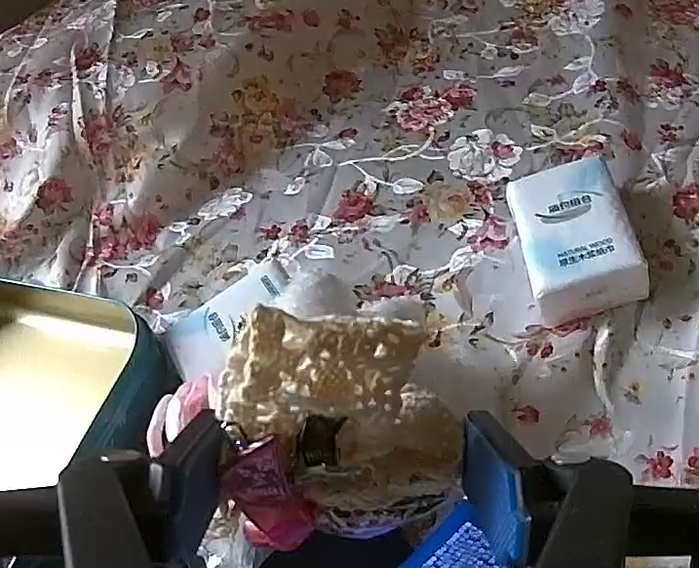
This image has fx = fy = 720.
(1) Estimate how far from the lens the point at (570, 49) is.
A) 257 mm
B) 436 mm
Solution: B)
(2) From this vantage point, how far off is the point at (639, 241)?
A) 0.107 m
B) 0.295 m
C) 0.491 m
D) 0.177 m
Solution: B)
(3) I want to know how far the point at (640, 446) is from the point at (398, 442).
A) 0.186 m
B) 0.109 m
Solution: A)
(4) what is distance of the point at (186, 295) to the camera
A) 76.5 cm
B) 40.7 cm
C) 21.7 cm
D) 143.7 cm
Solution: B)
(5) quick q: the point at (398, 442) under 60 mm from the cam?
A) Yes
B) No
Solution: B)
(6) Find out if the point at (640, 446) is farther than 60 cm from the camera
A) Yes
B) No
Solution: B)
